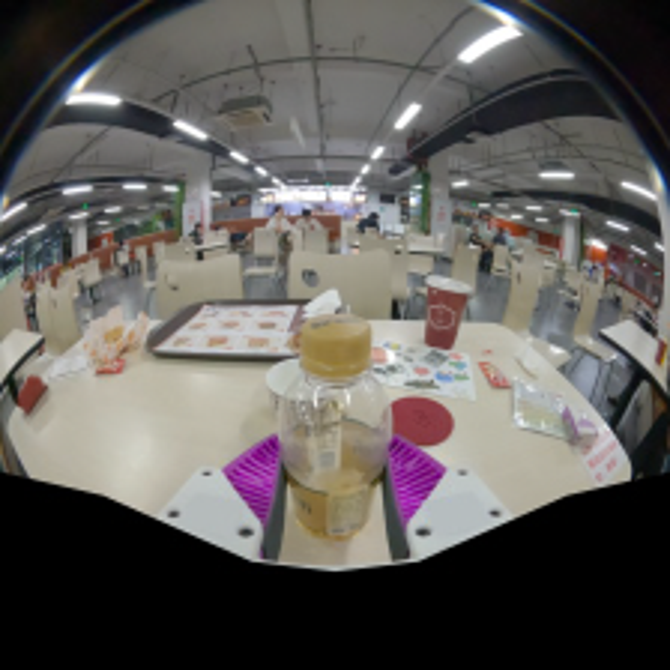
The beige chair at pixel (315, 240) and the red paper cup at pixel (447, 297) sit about three hundred eighty-seven centimetres from each other.
